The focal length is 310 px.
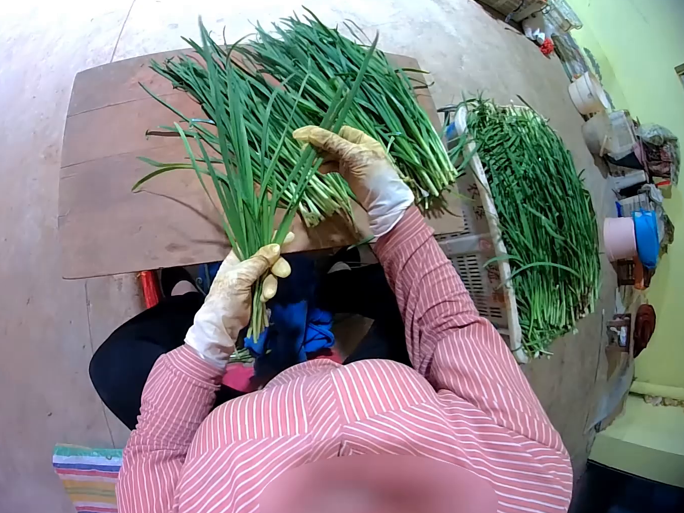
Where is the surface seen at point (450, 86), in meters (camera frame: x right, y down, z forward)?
(0.520, -0.756, 1.186)

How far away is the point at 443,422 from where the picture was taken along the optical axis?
216 millimetres

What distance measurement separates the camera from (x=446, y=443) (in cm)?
19.5

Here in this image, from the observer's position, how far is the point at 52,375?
23.16 inches

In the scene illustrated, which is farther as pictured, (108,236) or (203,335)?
(108,236)

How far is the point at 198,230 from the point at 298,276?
317mm

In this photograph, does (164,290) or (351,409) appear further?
(164,290)

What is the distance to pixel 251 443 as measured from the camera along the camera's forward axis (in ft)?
0.710

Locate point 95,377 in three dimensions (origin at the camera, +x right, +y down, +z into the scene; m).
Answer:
(-0.322, 0.168, 0.292)

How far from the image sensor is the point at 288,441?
0.219 metres

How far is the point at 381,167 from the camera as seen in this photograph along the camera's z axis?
34.0cm

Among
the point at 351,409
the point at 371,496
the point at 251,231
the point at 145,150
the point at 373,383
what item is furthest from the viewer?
the point at 145,150

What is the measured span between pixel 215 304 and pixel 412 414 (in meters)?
0.240

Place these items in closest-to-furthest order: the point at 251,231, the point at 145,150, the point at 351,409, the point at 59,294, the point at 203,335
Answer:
the point at 351,409, the point at 203,335, the point at 251,231, the point at 145,150, the point at 59,294

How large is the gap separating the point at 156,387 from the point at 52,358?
0.731 m

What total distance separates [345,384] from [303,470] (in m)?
0.098

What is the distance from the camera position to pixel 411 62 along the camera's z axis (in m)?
0.638

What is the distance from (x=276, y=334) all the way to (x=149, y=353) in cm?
33.1

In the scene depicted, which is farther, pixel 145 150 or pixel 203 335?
pixel 145 150

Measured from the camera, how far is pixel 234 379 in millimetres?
668

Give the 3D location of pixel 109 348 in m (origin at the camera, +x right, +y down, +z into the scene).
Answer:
(-0.311, 0.129, 0.320)

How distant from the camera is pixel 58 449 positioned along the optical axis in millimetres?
516

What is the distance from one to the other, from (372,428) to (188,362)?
0.224 m
